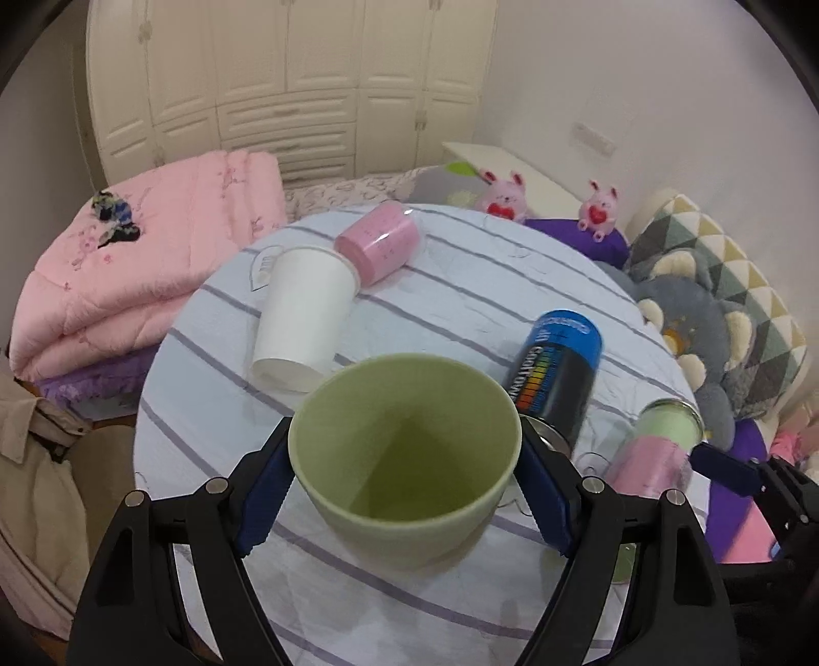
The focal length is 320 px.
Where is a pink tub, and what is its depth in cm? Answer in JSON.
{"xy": [379, 241], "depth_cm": 26.8}
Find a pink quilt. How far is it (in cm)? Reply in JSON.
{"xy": [144, 267], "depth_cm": 52.5}
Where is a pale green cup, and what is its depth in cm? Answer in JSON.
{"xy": [405, 461], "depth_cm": 14.8}
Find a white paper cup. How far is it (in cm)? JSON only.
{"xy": [302, 318], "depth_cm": 19.6}
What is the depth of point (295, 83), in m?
1.20
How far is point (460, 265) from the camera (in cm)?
32.9
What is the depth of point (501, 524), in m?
0.17
